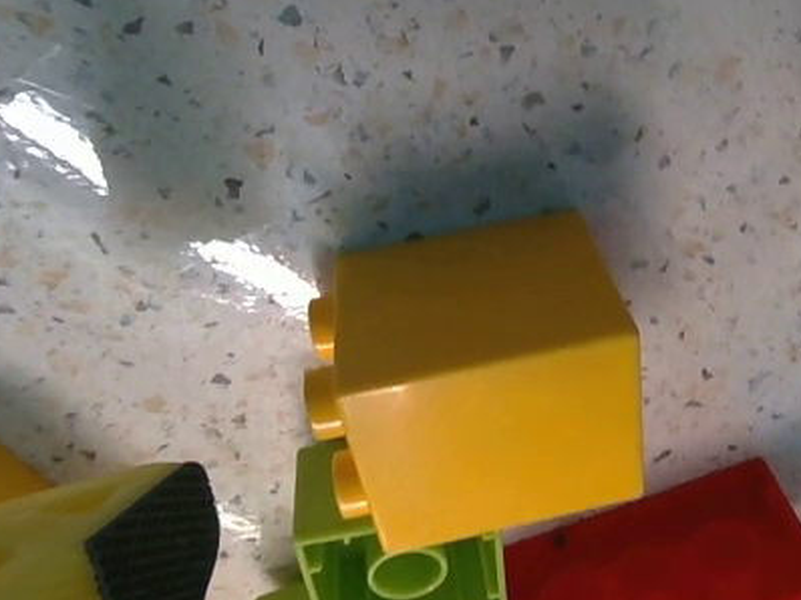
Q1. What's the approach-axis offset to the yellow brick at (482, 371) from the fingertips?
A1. 0.009 meters

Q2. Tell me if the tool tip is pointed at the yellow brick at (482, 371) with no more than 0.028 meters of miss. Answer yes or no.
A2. yes

